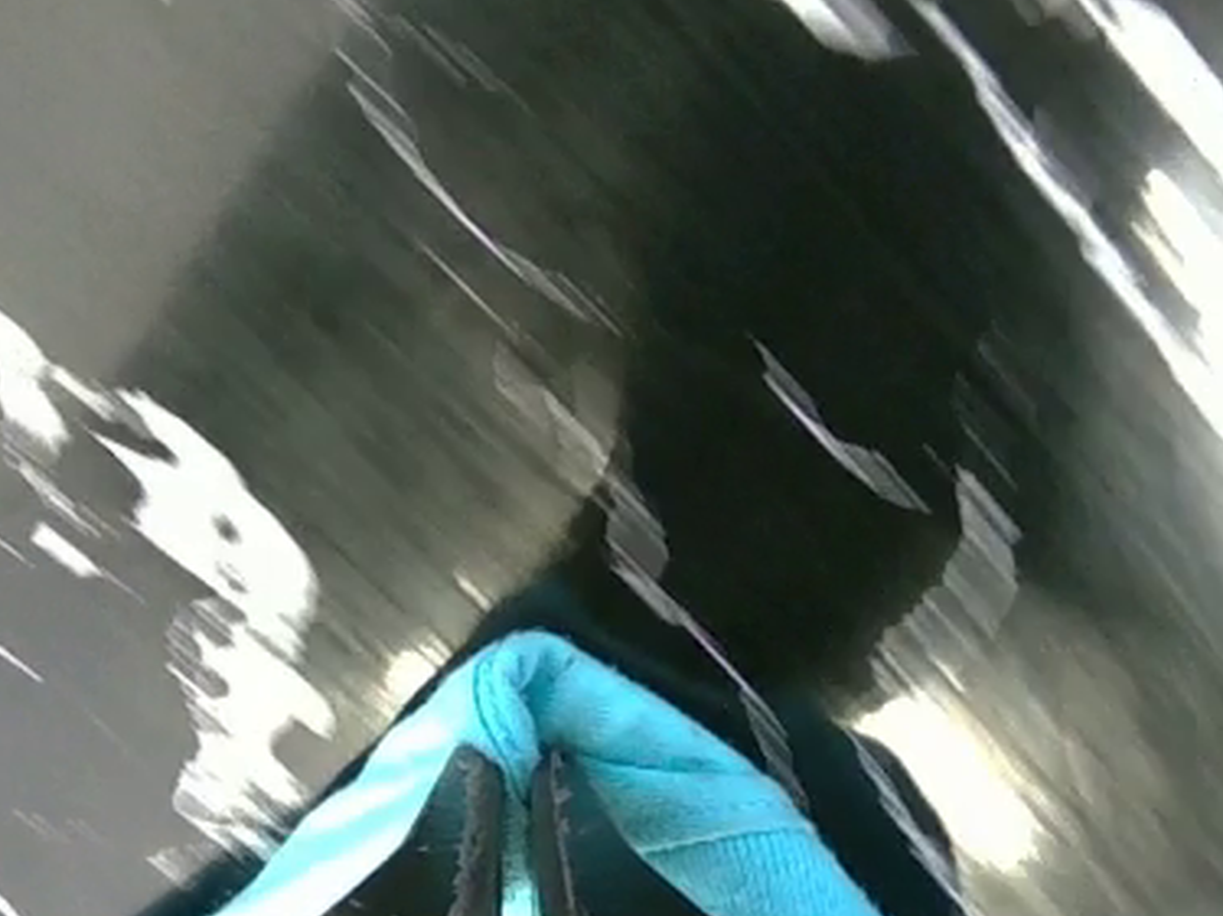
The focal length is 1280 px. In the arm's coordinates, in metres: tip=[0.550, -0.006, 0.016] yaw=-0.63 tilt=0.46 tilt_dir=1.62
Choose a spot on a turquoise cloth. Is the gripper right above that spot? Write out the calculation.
Turquoise cloth: pixel (696, 810)
Spot straight below the gripper: (529, 755)
Gap right in the picture ~ 0.022 m
Gap up in the picture ~ 0.004 m
Picture right, in the arm's axes = (cos(yaw), sin(yaw)) = (cos(-0.63), sin(-0.63)) = (0.808, -0.589)
Picture up, in the arm's axes = (-sin(yaw), cos(yaw)) = (0.589, 0.808)
Move = gap right * picture right + gap up * picture up = 0.022 * (0.808, -0.589) + 0.004 * (0.589, 0.808) = (0.020, -0.010) m
Goal = tip + move = (0.550, -0.006) + (0.020, -0.010) = (0.570, -0.016) m
Distance to move = sqrt(0.020**2 + (-0.010)**2) = 0.022 m
Lined up (within 0.02 m)? 0.022 >= 0.02, so no
